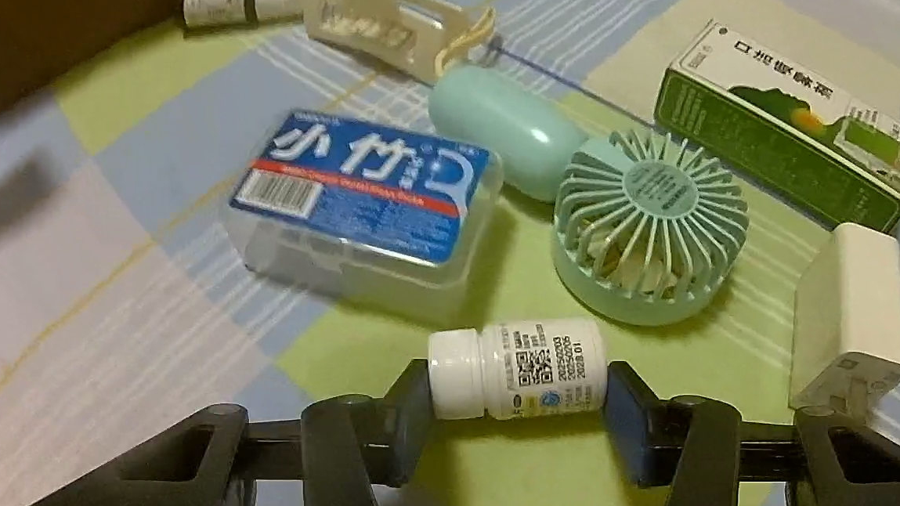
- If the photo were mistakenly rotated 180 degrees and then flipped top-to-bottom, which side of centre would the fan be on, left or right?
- Left
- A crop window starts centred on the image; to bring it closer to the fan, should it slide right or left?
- Right
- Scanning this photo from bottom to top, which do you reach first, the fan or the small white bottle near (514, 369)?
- The small white bottle
